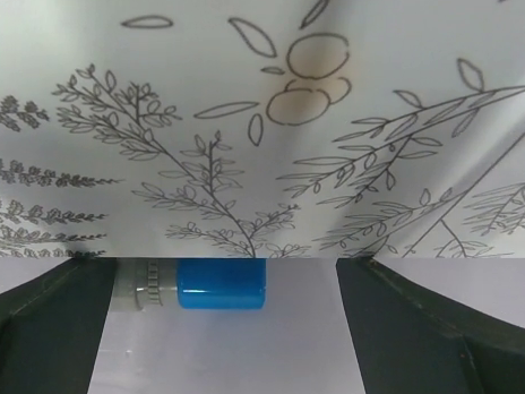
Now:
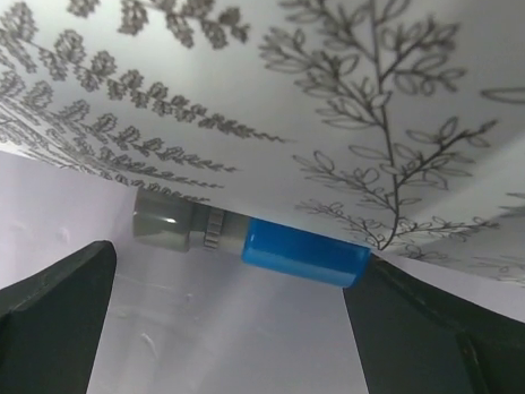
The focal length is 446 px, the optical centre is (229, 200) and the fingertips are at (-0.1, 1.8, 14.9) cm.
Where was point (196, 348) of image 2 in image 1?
out of view
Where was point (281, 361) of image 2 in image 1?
[219, 386]
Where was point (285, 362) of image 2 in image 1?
[223, 386]
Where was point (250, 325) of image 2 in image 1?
[186, 363]
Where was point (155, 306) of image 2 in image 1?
[100, 368]
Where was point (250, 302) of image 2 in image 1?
[181, 343]
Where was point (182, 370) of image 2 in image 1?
out of view
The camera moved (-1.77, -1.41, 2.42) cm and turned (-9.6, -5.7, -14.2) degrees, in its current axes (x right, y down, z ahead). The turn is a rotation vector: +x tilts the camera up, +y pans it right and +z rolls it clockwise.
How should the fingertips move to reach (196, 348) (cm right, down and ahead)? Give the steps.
Same point in image 1: out of view, so can't triangulate
Depth by eye ≈ 14.4 cm
Right of the camera = (x − centre x) × depth ÷ focal length = (196 − 229) × 14.4 ÷ 446 = -1.1 cm
Down from the camera = (y − centre y) × depth ÷ focal length = (348 − 200) × 14.4 ÷ 446 = 4.8 cm
From the fingertips = (right, down, depth) − fingertips = (-1.1, 4.8, 14.4) − (-0.1, 1.8, 14.9) = (-1.0, 3.0, -0.5) cm
If I closed now, would that point be between the fingertips? maybe
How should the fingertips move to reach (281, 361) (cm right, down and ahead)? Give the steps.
Same point in image 1: (219, 386)
Lens distortion: small
Without the rotation = (219, 386) rotated by (9.6, 5.7, 14.2) degrees = (228, 301)
Shift in y = 301 − 361 = -60 px
Pixels from centre = 301 − 200 = 101 px
Depth = (focal length × move down − pixels from centre × move ahead) ÷ shift = (446 × (-1.41) − 101 × 2.42) ÷ (-60) = (-628.86 − 244.42) ÷ (-60) = -873.28 ÷ (-60) = 14.6 cm
Right of the camera = (x − centre x) × depth ÷ focal length = (281 − 229) × 14.6 ÷ 446 = 1.7 cm
Down from the camera = (y − centre y) × depth ÷ focal length = (361 − 200) × 14.6 ÷ 446 = 5.3 cm
From the fingertips = (right, down, depth) − fingertips = (1.7, 5.3, 14.6) − (-0.1, 1.8, 14.9) = (1.8, 3.5, -0.3) cm
If I closed now, would that point be between the fingertips? no
